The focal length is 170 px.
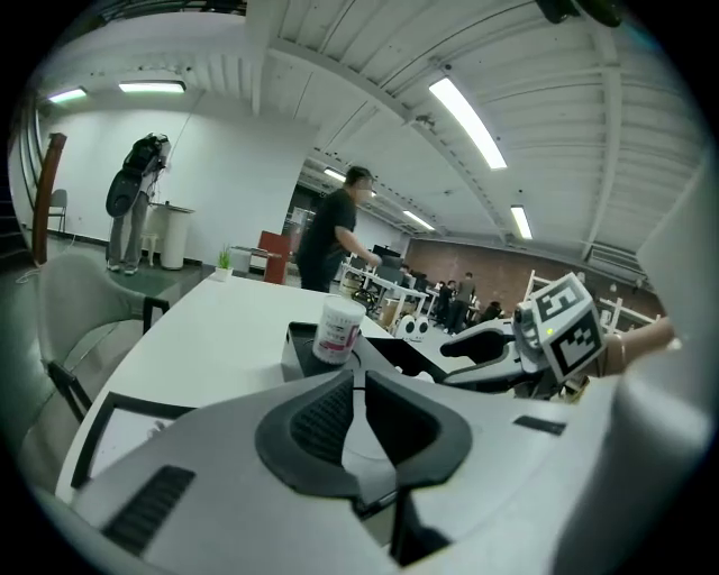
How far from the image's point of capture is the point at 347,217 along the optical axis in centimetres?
106.4

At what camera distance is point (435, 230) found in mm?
4911

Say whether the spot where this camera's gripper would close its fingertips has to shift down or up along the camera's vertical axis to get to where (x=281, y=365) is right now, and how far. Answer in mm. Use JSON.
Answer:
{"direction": "down", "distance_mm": 79}

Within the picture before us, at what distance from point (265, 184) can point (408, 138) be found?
2296 mm

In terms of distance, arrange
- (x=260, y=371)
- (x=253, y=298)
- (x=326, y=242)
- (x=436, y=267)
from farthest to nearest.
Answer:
(x=436, y=267) → (x=326, y=242) → (x=253, y=298) → (x=260, y=371)

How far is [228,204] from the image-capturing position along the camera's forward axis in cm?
202.2

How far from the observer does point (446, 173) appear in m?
2.50

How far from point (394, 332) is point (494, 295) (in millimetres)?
3279

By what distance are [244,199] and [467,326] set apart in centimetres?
524.3

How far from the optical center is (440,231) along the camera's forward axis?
194.70 inches

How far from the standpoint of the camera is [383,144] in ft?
7.58

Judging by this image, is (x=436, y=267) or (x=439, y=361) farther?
(x=436, y=267)

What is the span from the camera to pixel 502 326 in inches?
7.58

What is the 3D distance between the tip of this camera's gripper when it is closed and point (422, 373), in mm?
245

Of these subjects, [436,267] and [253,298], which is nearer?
[253,298]

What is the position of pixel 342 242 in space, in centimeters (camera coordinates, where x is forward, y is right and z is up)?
(107.2, -10.7, 30.0)

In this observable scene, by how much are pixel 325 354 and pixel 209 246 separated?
2.96 metres

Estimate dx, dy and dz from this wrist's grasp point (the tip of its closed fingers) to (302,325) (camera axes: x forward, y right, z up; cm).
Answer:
(15.3, -9.8, -0.6)

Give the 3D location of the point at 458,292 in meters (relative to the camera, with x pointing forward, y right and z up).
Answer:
(3.505, 2.264, -0.100)

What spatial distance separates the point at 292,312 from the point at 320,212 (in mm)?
832

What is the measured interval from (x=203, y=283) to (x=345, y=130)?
310.9cm

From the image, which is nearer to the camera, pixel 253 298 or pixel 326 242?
pixel 253 298

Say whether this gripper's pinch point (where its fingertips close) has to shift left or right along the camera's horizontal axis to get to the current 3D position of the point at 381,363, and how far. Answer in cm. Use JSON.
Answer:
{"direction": "right", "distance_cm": 2.6}

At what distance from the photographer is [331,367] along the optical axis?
0.20 m

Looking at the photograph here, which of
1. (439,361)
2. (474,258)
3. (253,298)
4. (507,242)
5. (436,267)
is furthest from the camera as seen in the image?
(436,267)

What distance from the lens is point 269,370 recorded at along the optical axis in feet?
0.80

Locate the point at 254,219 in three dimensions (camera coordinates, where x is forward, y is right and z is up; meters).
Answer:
(2.302, -1.624, 1.074)
